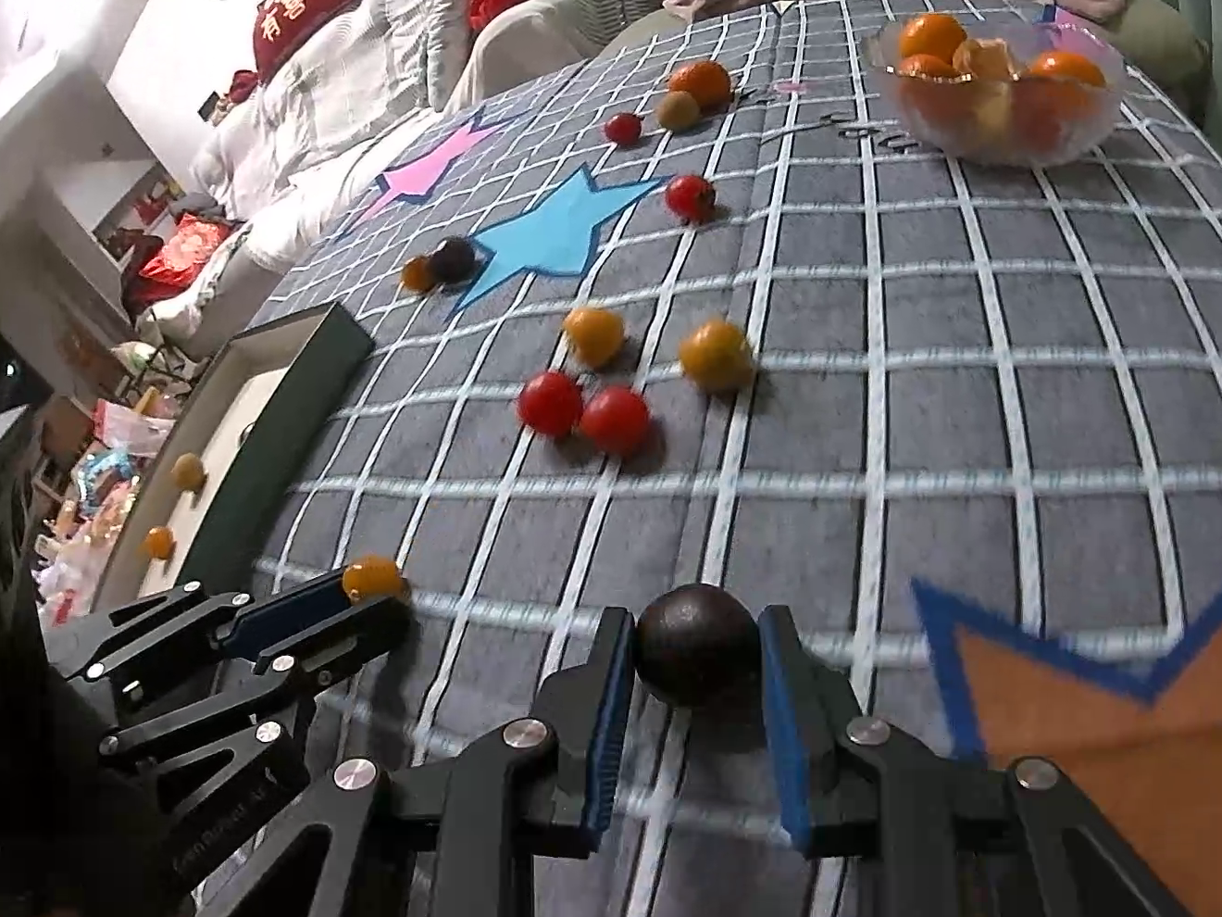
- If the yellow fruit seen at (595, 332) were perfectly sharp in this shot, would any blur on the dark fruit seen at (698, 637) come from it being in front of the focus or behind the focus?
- in front of the focus
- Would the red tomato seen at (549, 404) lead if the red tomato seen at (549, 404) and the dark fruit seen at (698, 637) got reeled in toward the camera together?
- no
